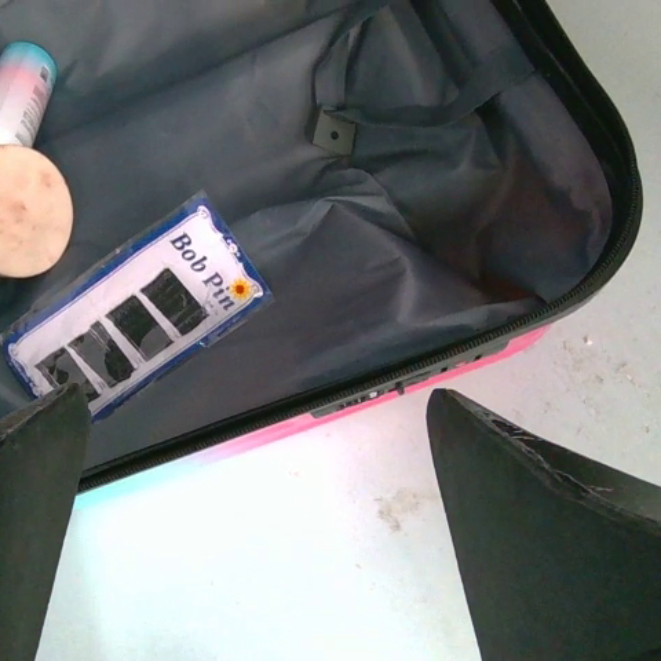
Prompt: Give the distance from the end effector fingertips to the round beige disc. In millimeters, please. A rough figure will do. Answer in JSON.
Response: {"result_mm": 312}

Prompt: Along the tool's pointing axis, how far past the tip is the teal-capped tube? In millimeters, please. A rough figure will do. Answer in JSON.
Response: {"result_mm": 329}

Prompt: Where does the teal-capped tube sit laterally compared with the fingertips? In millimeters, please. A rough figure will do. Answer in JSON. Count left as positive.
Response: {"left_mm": 183}

